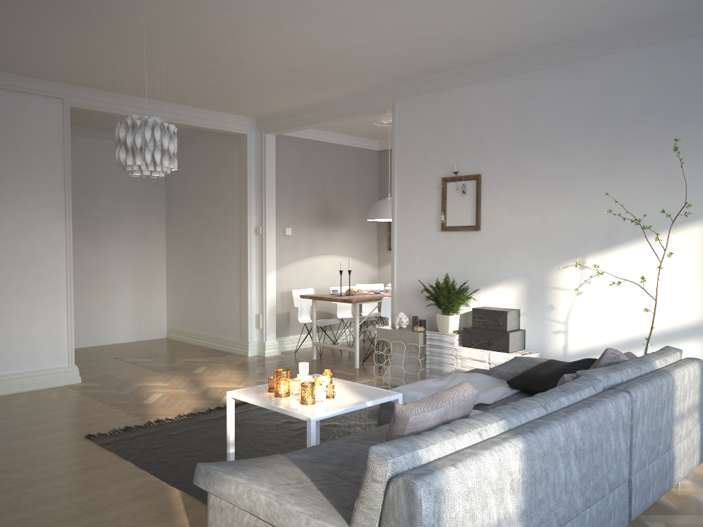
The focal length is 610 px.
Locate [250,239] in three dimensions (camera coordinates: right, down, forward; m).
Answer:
(-1.19, -0.39, 7.18)

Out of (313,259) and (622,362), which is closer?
(622,362)

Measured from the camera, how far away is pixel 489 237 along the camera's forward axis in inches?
198

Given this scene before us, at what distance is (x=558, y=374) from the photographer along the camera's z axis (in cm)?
347

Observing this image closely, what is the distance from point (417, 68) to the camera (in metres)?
5.05

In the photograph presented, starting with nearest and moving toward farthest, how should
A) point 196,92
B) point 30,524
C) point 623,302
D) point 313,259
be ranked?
point 30,524
point 623,302
point 196,92
point 313,259

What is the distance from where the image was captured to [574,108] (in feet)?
14.7

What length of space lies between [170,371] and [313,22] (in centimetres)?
390

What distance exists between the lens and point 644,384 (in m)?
2.81

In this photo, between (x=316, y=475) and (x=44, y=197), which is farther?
(x=44, y=197)

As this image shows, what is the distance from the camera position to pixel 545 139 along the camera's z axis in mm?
4642

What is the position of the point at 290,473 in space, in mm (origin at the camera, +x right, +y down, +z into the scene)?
(-230, 750, 2281)

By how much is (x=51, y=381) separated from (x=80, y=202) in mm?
2911

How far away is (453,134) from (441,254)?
3.43 ft

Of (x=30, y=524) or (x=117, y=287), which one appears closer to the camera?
(x=30, y=524)

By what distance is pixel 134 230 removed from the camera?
824 cm

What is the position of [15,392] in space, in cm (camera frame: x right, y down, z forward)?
(-298, 106, 540)

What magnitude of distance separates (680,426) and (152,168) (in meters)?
3.19

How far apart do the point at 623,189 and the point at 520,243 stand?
34.4 inches

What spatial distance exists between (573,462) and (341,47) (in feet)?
11.2

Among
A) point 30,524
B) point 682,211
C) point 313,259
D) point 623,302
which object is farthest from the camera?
point 313,259

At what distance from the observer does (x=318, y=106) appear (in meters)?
6.32

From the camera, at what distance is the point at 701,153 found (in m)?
3.89
